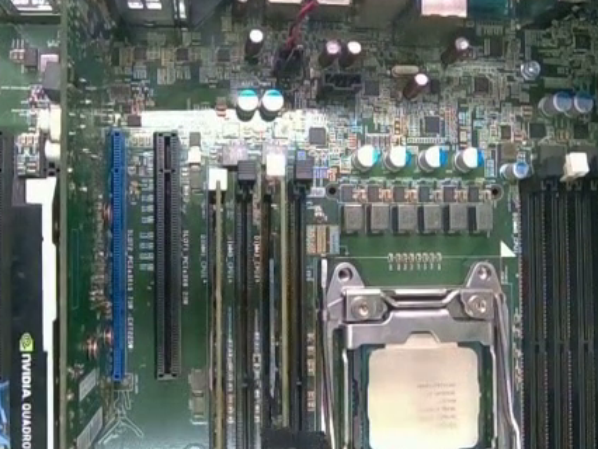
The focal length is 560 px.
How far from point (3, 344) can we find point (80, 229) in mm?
76

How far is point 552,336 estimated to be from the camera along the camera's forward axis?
0.23 m

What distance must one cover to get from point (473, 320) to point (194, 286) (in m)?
0.11

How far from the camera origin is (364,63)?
223 mm

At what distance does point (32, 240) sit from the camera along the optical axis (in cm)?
13.4

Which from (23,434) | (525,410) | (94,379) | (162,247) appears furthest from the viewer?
(525,410)

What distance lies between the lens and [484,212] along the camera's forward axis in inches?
8.70

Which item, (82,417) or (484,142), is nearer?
(82,417)

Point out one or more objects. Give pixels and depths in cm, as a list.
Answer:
- processor socket (419, 390): 21.2 cm

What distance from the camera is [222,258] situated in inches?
8.20

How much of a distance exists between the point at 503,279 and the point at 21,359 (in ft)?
0.58

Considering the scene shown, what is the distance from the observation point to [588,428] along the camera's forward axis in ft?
0.74

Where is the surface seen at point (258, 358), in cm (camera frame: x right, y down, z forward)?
(-1.5, 5.1, 20.8)

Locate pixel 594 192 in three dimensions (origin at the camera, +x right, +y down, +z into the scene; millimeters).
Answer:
(118, -12, 230)

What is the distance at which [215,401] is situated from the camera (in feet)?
0.67

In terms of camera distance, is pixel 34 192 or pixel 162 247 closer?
pixel 34 192

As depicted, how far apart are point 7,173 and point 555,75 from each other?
0.22 m

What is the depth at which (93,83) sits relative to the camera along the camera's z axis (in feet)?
0.54
